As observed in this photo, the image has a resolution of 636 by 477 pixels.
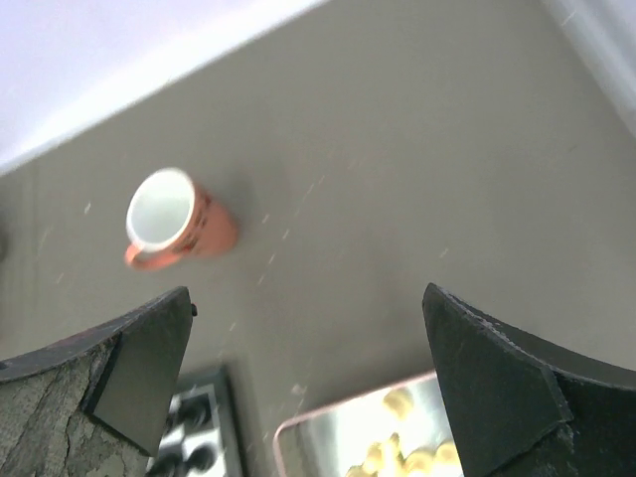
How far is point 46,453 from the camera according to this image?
6.8 cm

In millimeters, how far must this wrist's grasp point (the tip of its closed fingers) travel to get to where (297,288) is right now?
212

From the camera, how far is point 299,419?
0.294 metres

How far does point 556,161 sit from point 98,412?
34.8 cm

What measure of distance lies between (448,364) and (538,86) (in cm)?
30.9

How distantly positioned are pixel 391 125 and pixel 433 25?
0.114m

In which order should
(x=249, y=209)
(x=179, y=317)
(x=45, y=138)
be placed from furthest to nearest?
(x=45, y=138), (x=249, y=209), (x=179, y=317)

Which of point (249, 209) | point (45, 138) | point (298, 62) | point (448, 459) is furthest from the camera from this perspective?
point (45, 138)

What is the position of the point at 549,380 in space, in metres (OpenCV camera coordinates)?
(0.043, 0.026, 0.072)

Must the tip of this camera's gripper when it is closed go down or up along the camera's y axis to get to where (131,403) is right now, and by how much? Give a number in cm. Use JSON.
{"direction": "down", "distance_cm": 2.2}

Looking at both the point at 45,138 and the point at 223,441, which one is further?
the point at 45,138

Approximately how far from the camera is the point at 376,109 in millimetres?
379

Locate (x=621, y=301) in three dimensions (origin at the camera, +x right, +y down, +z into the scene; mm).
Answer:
(217, 43, 275)

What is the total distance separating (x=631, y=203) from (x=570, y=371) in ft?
0.947

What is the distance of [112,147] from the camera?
0.490 metres

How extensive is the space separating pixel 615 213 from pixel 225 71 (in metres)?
0.415

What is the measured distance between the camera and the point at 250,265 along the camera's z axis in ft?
1.252

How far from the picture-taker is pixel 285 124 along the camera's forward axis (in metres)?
0.409

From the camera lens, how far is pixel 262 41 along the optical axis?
45.0 cm

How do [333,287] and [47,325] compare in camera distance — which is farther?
[47,325]

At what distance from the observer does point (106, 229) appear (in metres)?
0.458

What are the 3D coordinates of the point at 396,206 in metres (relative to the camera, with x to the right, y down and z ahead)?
(0.070, -0.032, 0.348)

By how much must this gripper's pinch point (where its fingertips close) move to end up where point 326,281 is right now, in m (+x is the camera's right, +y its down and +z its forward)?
(0.011, 0.016, 0.203)

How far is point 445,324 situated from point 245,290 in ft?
0.899

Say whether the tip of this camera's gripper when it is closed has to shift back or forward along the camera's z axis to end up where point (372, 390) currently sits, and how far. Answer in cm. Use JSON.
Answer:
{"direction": "forward", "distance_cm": 16.6}

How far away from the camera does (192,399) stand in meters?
0.341

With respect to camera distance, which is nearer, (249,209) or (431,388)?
(431,388)
